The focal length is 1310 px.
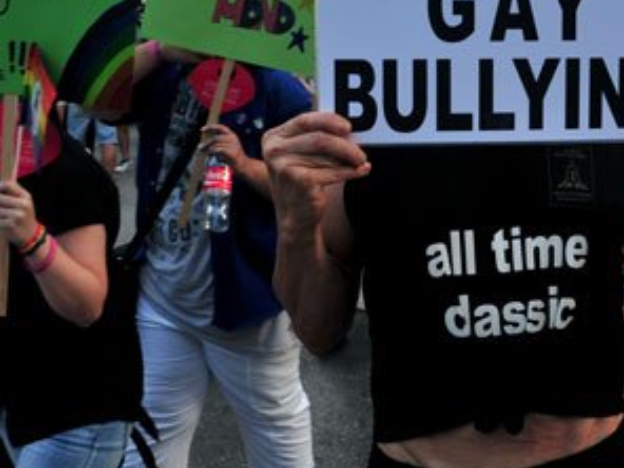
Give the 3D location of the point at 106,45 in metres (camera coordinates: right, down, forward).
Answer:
(-0.45, -0.42, 2.91)

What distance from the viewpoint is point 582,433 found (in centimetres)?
210

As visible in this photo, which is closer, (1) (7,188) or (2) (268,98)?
(1) (7,188)

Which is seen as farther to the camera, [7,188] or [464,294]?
[7,188]

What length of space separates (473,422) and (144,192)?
1.88m

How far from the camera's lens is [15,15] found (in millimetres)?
2770

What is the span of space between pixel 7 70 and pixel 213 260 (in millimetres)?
1103

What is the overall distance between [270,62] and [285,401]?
1.15 meters

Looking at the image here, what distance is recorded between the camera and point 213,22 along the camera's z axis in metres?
3.24

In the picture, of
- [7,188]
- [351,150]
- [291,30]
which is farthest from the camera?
[291,30]

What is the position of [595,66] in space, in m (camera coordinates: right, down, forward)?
(0.44, -0.26, 2.01)

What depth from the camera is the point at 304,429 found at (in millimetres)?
4046

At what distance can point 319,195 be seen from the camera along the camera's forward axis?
78.2 inches

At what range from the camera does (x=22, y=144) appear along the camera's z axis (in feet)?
9.28

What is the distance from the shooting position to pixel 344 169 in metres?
1.95

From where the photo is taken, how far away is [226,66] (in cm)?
335

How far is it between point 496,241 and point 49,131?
1.24 metres

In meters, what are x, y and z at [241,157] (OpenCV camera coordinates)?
(-0.19, -0.21, 3.57)

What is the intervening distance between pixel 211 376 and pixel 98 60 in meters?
1.38

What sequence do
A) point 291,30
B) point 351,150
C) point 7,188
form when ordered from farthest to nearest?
point 291,30 → point 7,188 → point 351,150

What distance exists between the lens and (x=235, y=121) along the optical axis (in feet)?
12.2

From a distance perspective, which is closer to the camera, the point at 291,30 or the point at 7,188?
the point at 7,188

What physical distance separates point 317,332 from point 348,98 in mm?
437
